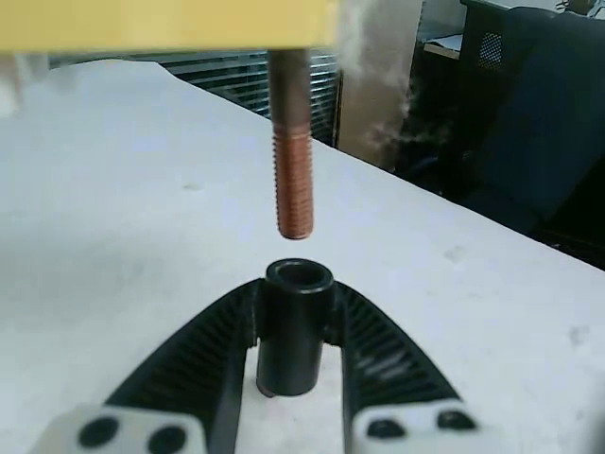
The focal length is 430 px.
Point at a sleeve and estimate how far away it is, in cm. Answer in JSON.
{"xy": [295, 326], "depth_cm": 12.1}
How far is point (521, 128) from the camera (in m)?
0.436
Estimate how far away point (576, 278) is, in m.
0.379
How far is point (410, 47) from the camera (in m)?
1.083
